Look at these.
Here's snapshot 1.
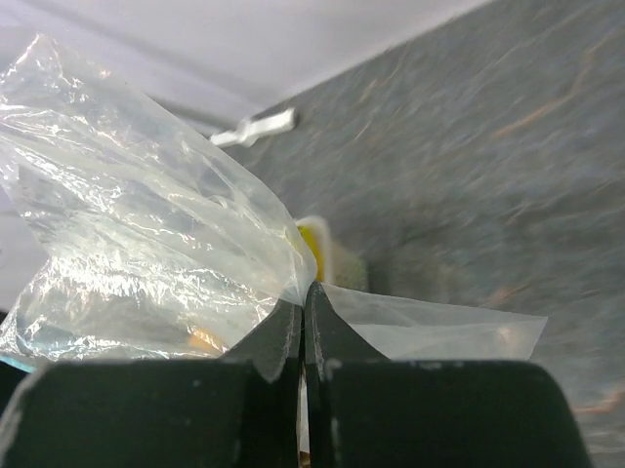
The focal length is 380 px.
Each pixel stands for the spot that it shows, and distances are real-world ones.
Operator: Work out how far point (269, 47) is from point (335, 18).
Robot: 14.1 cm
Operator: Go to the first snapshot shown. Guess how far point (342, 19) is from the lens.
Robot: 53.5 cm
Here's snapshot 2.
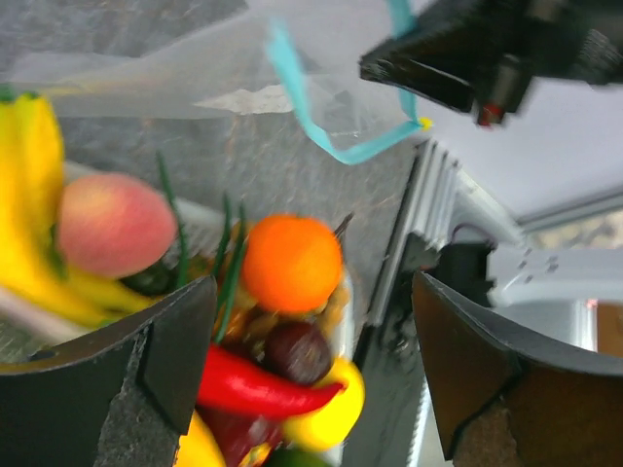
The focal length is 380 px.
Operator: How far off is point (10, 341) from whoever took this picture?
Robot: 20.2 cm
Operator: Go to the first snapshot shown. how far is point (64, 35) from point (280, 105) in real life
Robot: 41.2 cm
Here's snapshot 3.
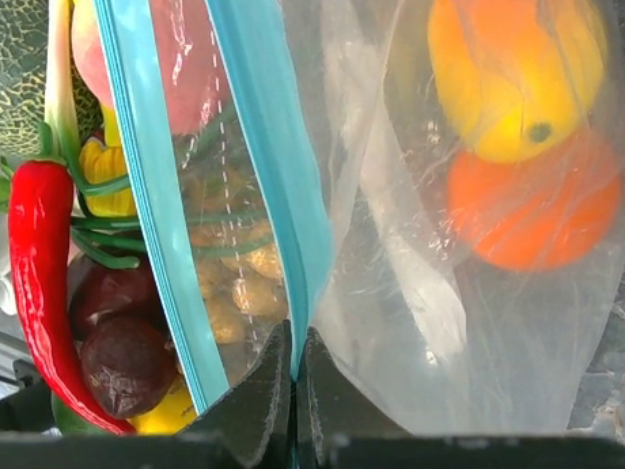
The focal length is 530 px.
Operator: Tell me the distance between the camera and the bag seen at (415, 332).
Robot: 32.1 cm
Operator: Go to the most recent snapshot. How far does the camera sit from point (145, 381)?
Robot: 26.3 cm
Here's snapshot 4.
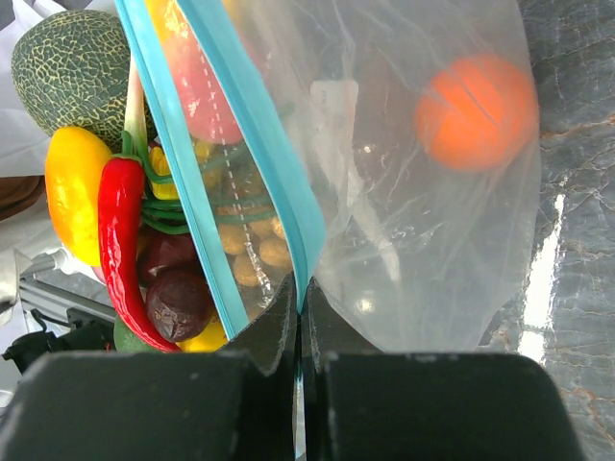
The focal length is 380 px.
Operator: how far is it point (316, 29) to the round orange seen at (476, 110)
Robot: 14.5 cm
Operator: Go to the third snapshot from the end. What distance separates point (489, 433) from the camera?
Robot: 8.2 cm
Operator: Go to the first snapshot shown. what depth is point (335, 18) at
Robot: 53.5 cm
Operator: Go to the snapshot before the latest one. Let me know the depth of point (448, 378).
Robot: 32.8 cm
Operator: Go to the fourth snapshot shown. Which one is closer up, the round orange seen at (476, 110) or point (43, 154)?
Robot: The round orange seen at (476, 110)
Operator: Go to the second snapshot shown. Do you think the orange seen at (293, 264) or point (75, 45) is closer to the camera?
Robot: The orange seen at (293, 264)
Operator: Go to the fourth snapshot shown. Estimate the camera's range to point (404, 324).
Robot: 34.1 cm
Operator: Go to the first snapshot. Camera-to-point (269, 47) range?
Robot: 63.0 cm
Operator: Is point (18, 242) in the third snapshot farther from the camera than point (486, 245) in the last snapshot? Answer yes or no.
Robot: No
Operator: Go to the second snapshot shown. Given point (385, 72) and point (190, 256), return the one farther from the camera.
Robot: Point (190, 256)
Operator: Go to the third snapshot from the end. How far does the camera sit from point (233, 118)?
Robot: 50.0 cm
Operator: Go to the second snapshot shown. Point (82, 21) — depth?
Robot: 42.6 cm
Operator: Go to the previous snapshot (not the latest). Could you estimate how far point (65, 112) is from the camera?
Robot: 28.9 cm
